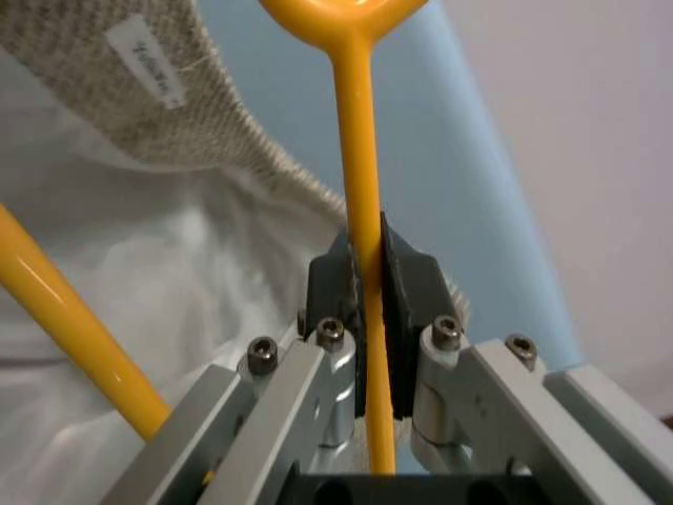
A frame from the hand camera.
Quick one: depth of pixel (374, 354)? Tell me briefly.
Close to 12.8 centimetres.
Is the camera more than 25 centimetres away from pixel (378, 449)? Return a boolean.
false
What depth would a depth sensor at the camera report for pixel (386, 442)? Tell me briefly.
Roughly 13.5 centimetres.
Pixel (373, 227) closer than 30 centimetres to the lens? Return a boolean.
true
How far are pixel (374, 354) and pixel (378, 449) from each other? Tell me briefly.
Just about 3.2 centimetres.
